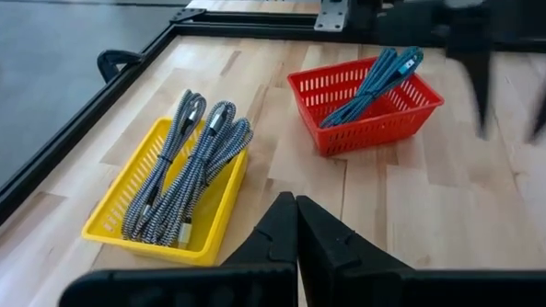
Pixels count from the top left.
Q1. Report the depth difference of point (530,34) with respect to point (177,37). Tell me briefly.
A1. -452 millimetres.

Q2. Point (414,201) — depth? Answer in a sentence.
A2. The depth is 319 millimetres.

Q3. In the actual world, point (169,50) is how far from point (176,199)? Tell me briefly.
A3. Roughly 408 millimetres.

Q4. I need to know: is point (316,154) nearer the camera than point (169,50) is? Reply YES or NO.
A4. YES

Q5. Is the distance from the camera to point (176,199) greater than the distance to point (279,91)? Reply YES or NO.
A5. NO

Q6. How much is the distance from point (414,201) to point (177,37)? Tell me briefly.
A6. Estimated: 558 millimetres.

